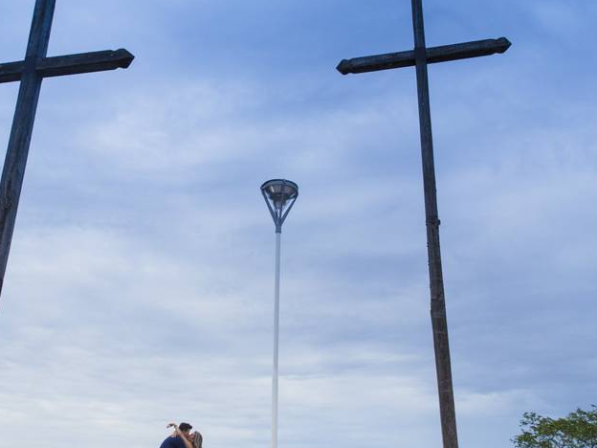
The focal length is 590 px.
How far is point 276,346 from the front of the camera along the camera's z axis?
22.8 feet

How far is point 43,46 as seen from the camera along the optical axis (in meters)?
8.83

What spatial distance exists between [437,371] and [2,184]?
591cm

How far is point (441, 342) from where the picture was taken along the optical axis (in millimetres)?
6773

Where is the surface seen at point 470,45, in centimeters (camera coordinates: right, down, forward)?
(257, -268, 910)

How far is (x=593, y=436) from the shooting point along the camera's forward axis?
1651 centimetres

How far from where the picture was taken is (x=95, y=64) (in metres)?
8.71

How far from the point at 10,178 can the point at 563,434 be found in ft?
53.2

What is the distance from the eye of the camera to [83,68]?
872cm

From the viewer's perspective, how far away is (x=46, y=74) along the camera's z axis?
8623mm

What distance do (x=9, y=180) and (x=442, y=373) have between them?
591cm

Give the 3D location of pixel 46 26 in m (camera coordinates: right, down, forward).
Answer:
(-3.88, -3.04, 8.99)

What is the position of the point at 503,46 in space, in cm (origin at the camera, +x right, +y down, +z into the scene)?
(309, -268, 918)

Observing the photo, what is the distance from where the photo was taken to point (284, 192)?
7.82 meters

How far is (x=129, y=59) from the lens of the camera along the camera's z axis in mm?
8803

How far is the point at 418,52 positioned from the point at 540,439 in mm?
13509
